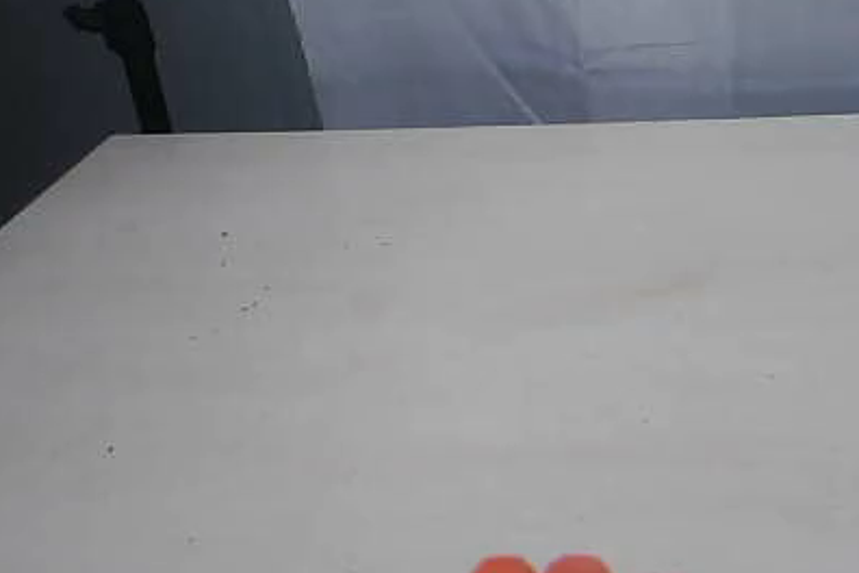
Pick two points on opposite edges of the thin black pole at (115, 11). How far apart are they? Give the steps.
Actual size ≈ 4.9 cm
Opposite edges: (73, 24), (139, 4)
Apparent size = sqrt((139 - 73)^2 + (24 - 4)^2) = 69 px
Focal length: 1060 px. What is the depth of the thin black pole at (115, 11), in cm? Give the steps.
Depth = focal length * actual size / apparent size = 1060 * 4.9 / 69 = 75.3 cm
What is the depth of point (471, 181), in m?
0.612
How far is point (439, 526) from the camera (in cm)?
37.7
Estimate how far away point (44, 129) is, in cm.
81.2
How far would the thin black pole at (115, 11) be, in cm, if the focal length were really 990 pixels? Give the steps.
Depth = focal length * actual size / apparent size = 990 * 4.9 / 69 = 70.3 cm
